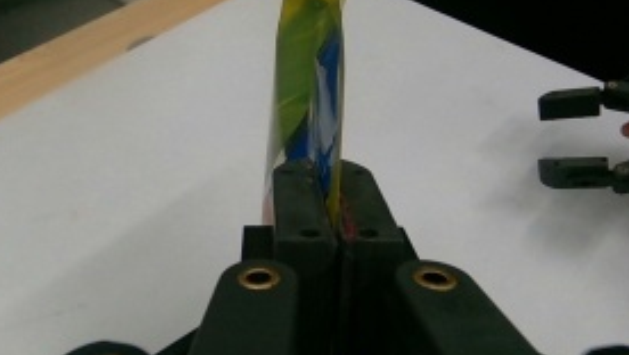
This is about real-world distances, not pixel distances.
Distance, pixel (169,262) to pixel (156,258)? A rough figure will do.

10mm.

If I drew a straight line from pixel (452,80) to pixel (475,274), how long would it be?
Options: 389mm | 103mm | 200mm | 756mm

200mm

Less than 700mm between the lens and pixel (475,274)?
Options: Yes | No

Yes

Can you tell how far pixel (452,80) is from the camera?
Options: 463mm | 317mm | 217mm | 149mm

463mm

Less than 180mm between the lens and pixel (156,258)?
Options: Yes | No

No

Between pixel (258,55) and pixel (260,169), how far is it?
Options: 139mm | 529mm | 271mm

139mm

